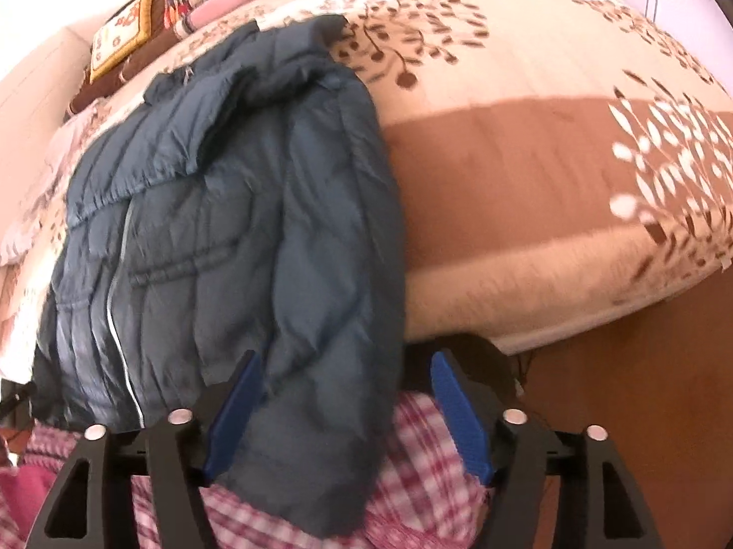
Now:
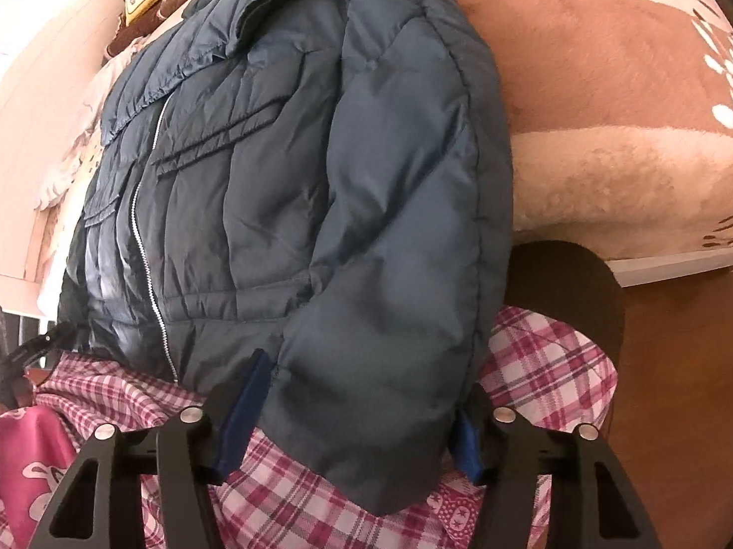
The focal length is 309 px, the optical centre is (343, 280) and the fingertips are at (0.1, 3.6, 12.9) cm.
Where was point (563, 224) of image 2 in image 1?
[457, 332]
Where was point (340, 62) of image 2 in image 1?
[281, 209]
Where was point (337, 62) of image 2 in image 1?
[280, 209]
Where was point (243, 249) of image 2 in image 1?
[212, 362]
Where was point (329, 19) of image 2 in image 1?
[274, 155]
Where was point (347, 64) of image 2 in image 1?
[283, 212]
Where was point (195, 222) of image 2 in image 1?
[170, 334]
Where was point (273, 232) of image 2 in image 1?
[236, 352]
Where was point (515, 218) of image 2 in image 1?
[413, 337]
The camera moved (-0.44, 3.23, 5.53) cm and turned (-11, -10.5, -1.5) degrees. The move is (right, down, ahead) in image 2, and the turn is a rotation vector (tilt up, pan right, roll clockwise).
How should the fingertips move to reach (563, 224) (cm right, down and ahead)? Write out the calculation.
Match in image 1: (457, 332)
Lens distortion: too large to triangulate
Estimated depth ≈ 13.8 cm
Right of the camera ≈ 12.2 cm
Down from the camera ≈ -3.1 cm
From the fingertips = (right, down, depth) - fingertips = (12.2, -3.1, 13.8) - (0.1, 3.6, 12.9) = (12.1, -6.7, 0.9) cm
Between the fingers? no
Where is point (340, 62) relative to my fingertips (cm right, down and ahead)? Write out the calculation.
Match in image 1: (281, 209)
Lens distortion: too large to triangulate
Estimated depth ≈ 14.2 cm
Right of the camera ≈ -0.2 cm
Down from the camera ≈ -12.3 cm
From the fingertips = (right, down, depth) - fingertips = (-0.2, -12.3, 14.2) - (0.1, 3.6, 12.9) = (-0.3, -15.9, 1.3) cm
Between the fingers? no
